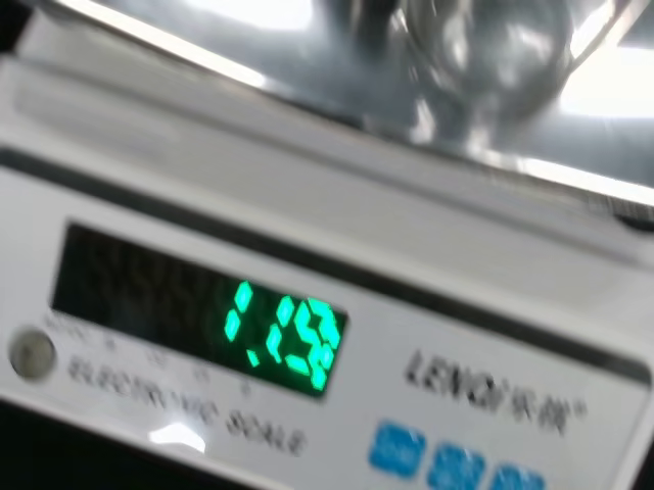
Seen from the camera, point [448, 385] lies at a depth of 16.6 centimeters.
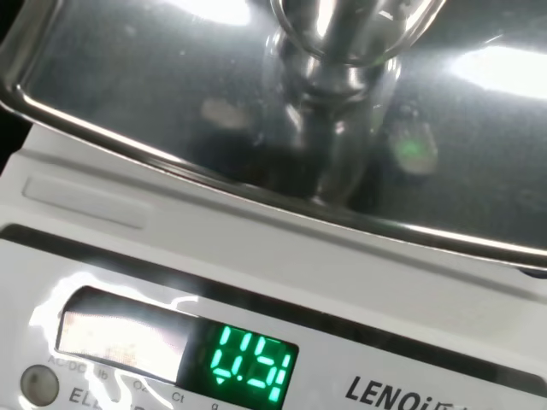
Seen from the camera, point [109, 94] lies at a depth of 16.1 centimeters.
